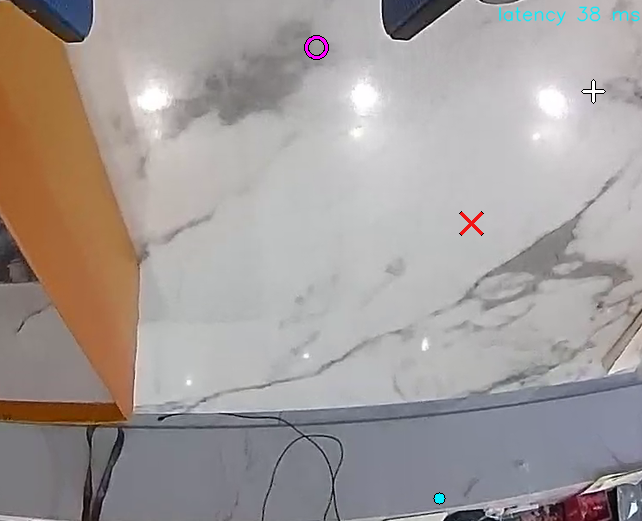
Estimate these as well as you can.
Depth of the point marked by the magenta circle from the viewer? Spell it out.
Thirty-one centimetres.
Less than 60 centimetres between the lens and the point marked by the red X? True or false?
True.
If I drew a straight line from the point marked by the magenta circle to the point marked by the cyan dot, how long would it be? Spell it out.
One hundred seventy-one centimetres.
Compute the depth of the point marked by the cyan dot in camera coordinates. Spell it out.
One hundred seventy-eight centimetres.
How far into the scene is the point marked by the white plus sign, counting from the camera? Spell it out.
Thirty-five centimetres.
